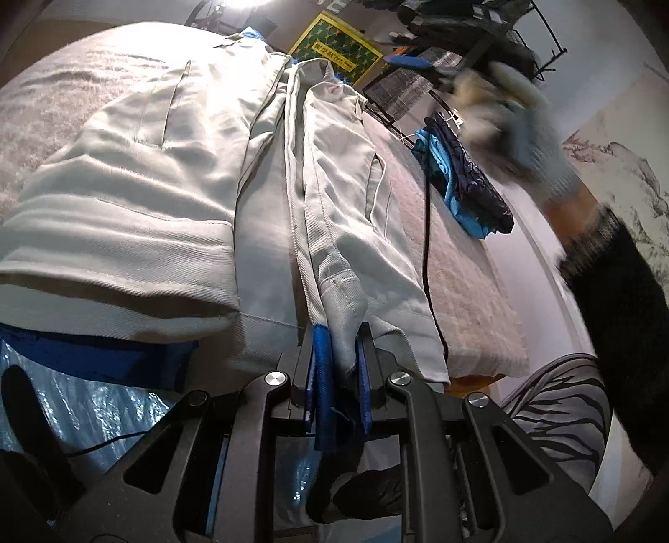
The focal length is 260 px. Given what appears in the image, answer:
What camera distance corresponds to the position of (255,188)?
166 millimetres

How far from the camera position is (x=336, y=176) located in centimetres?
19.5

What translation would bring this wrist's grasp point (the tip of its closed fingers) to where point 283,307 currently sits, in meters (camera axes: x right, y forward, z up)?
(-0.028, 0.005, 0.012)

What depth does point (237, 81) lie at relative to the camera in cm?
21.6

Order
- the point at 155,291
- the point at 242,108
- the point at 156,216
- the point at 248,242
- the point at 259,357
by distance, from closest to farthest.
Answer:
the point at 155,291 → the point at 156,216 → the point at 259,357 → the point at 248,242 → the point at 242,108

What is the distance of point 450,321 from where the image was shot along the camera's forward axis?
268 mm

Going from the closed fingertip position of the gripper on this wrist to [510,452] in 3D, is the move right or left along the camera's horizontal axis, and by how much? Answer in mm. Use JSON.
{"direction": "right", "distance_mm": 49}

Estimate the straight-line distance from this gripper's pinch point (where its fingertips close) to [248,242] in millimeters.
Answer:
70

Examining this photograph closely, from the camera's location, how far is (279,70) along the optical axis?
11.59 inches

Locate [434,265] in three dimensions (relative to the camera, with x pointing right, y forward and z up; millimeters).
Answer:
(127, 316, 0)

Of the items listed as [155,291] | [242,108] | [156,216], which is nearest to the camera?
[155,291]

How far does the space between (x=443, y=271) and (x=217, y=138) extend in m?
0.305

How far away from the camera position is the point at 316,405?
8.2cm

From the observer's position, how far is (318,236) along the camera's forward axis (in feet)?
0.449

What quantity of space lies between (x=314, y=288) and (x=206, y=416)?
0.076 m

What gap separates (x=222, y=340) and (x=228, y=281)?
3.9cm

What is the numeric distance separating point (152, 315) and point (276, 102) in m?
0.252

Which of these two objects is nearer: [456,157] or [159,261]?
[159,261]

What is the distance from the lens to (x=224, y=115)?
166 mm

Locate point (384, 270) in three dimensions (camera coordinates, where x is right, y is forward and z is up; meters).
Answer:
(0.031, 0.162, -0.003)

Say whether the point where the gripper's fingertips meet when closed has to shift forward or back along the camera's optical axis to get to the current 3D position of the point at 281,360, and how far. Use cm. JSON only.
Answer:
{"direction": "back", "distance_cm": 3.9}

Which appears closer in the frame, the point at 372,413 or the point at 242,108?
the point at 372,413

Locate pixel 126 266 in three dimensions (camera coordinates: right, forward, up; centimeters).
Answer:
(-6.7, 6.3, 0.0)

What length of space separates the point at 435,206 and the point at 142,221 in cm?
51.5

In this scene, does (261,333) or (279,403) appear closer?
(279,403)

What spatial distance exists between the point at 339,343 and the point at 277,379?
0.034 metres

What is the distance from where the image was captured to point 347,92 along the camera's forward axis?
0.406 metres
